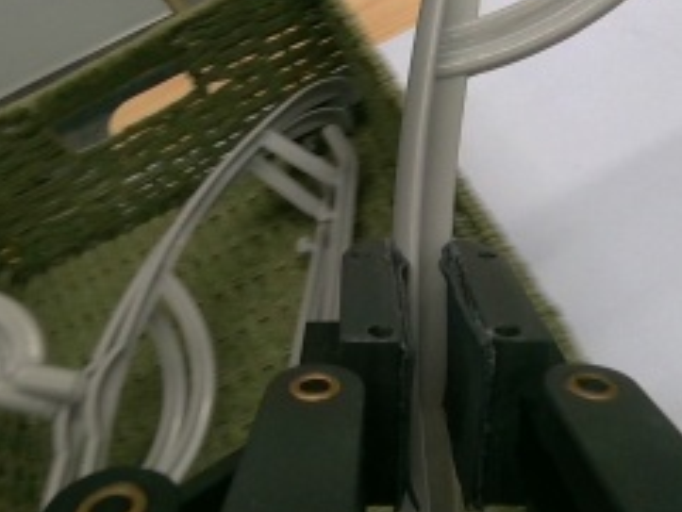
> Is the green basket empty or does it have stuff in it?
It has stuff in it.
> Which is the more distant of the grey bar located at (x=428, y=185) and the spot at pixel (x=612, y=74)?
That's the spot at pixel (x=612, y=74).
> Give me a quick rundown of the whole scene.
A dark gripper comes in from the bottom with a grey plastic strip between its jaws. Behind it is a green woven basket with a cut-out handle and grey curved plastic pieces inside. A plain white surface is on the right, with some wood colour showing at the top.
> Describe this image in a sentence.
A black two-jaw gripper is around a grey plastic piece beside a green woven basket holding more grey curved plastic pieces.
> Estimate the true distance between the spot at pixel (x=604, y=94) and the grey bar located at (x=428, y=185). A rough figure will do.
Somewhere around 314 mm.
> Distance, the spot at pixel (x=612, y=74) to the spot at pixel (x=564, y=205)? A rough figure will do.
My estimate is 100 mm.
